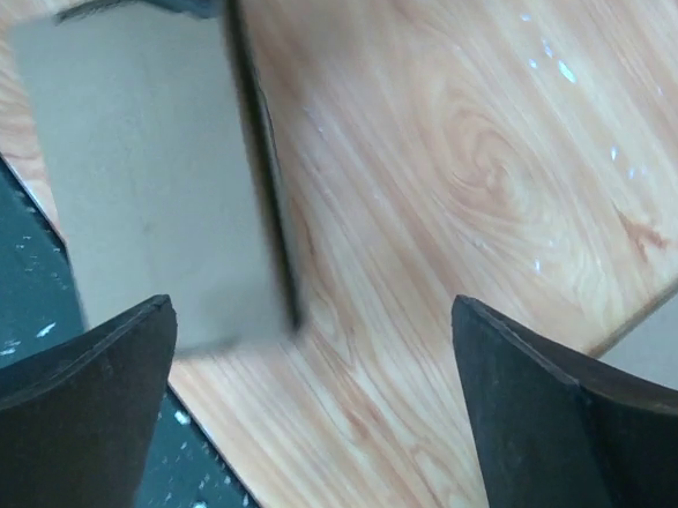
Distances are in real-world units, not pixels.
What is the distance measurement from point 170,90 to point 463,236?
0.13 metres

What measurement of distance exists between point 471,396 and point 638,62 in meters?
0.16

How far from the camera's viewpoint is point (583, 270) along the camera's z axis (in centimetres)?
21.1

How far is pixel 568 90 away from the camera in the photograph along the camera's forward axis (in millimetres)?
202

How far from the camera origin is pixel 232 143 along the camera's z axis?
0.18m

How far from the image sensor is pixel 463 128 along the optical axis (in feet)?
0.67

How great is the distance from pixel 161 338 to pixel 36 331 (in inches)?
4.54

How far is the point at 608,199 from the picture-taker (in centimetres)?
20.7

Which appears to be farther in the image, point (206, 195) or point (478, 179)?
point (478, 179)

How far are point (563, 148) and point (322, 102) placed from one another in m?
0.10

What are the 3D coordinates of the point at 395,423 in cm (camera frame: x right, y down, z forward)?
(2.5, 7.4, 22.0)

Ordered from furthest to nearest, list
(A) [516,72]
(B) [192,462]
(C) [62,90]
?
(B) [192,462] > (A) [516,72] > (C) [62,90]

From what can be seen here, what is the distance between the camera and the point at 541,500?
9.2 centimetres

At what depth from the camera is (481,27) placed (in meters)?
0.20

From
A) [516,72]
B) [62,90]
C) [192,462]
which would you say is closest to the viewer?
[62,90]

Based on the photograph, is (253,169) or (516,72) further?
(516,72)

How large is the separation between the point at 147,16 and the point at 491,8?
131 mm

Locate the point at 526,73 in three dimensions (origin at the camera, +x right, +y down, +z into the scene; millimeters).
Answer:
(75, -72, 201)

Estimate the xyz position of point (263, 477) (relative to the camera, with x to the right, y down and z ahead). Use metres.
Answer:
(-0.034, 0.101, 0.223)

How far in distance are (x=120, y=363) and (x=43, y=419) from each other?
0.03m

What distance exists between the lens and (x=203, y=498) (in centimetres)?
22.3

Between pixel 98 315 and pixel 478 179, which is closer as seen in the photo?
pixel 98 315

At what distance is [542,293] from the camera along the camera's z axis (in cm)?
21.2
